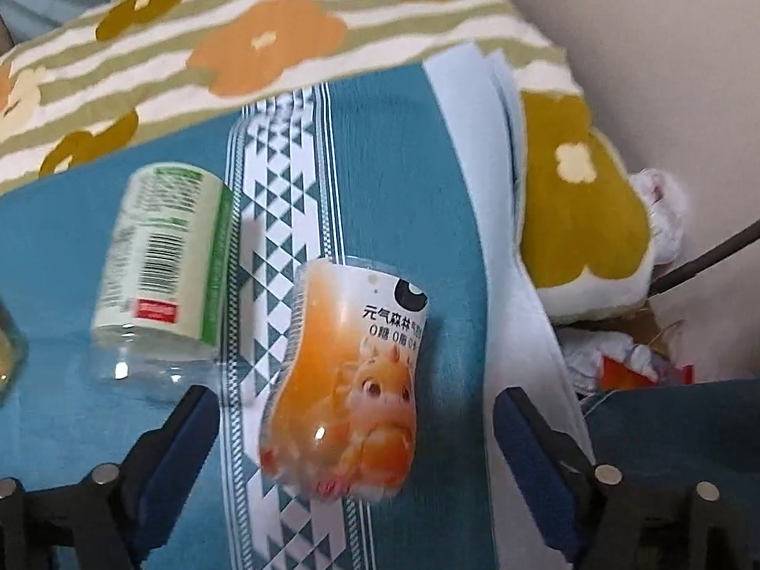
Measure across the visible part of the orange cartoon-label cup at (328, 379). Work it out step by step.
True size ≈ 4.9 cm
Opposite edges: (281, 370), (414, 397)
Size in pixels = √((414 - 281)² + (397 - 370)²) = 136 px
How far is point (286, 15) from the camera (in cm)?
59.3
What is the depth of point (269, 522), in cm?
16.2
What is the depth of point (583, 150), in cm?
34.6
